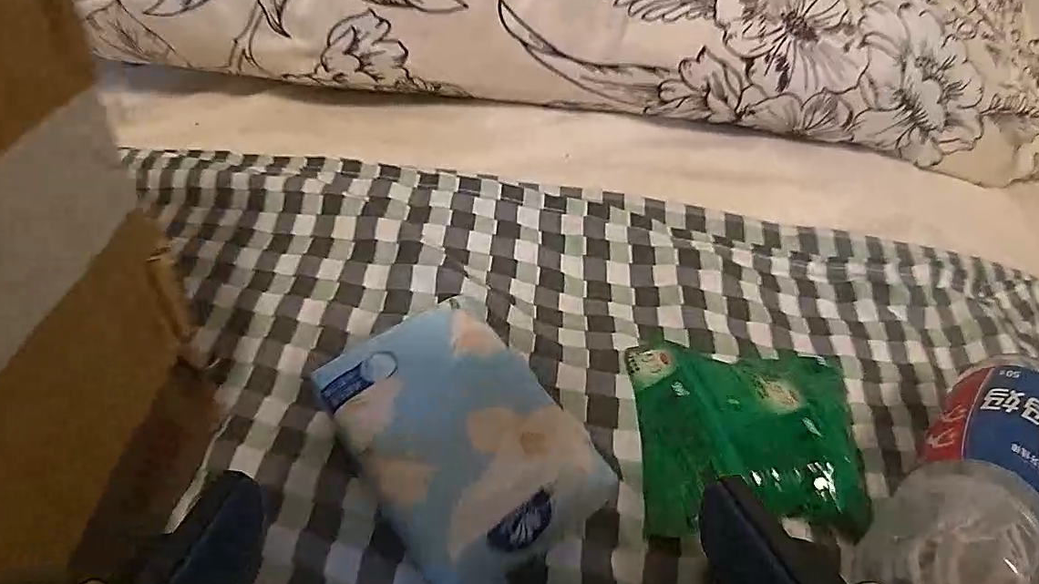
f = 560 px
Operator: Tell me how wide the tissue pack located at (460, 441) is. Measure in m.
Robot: about 0.052 m
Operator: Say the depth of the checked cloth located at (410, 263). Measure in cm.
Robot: about 20.4 cm
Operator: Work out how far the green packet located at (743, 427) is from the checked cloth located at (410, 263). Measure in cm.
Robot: about 12.7 cm
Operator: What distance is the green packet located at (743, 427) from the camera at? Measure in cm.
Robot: about 14.6 cm
